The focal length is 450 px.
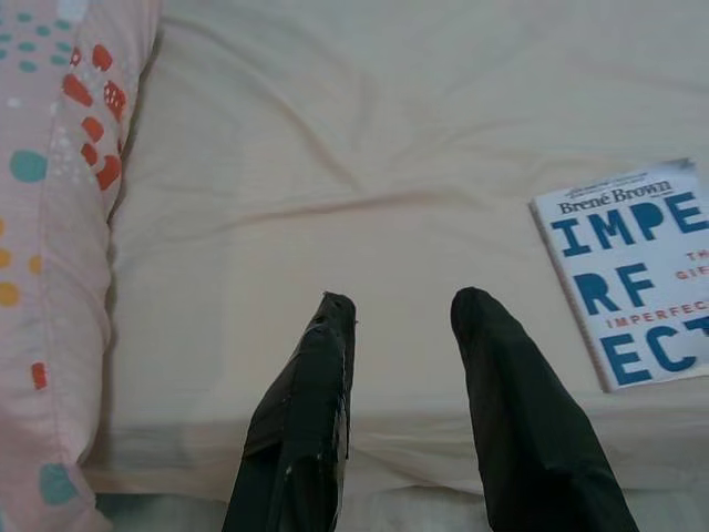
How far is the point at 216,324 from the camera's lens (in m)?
0.269

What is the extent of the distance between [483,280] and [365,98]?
7.35 inches

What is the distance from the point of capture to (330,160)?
0.329m

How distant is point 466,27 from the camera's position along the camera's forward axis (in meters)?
0.410

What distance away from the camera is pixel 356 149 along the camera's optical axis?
0.334 m

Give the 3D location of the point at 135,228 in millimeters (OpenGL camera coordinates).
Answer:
(-157, 27, -304)

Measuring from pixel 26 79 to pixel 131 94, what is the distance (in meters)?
0.080

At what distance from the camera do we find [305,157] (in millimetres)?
332

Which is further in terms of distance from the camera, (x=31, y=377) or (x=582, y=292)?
(x=582, y=292)

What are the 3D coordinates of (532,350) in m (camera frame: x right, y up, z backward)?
(0.028, -0.014, -0.076)

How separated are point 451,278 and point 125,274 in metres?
0.207

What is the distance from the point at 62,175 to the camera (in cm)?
24.9

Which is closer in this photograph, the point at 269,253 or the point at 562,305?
the point at 562,305

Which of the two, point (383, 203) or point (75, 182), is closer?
point (75, 182)

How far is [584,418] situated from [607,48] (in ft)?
1.376

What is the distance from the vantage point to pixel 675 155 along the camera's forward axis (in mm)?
313

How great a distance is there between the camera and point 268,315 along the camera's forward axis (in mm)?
270
